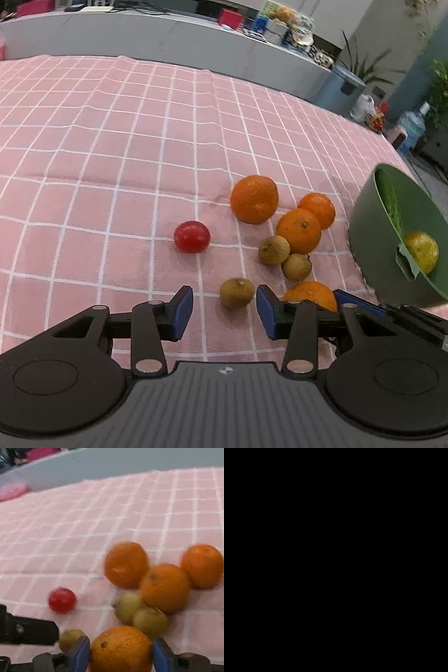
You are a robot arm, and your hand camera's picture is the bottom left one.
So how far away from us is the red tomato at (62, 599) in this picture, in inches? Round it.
10 in.
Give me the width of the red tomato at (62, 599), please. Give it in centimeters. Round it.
3 cm.
